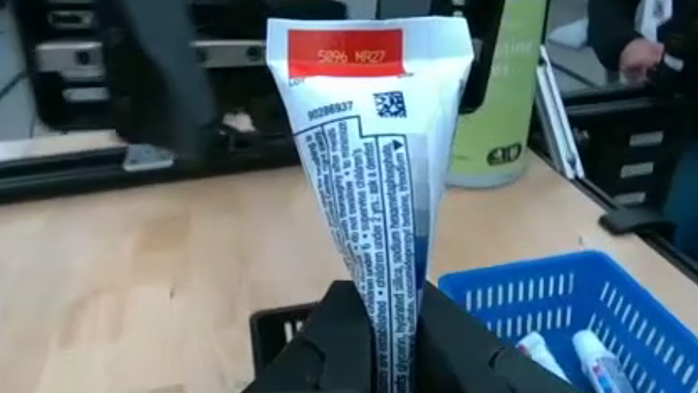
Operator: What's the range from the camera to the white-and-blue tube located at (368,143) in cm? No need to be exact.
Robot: 9 cm
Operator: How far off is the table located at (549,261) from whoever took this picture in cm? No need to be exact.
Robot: 34 cm
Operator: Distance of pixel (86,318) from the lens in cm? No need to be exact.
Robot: 39 cm
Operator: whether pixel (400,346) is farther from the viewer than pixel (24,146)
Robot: no
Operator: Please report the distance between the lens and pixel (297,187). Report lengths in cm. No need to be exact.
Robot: 55 cm
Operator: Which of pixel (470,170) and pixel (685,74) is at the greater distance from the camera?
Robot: pixel (685,74)
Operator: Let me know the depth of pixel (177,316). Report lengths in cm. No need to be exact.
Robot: 39 cm
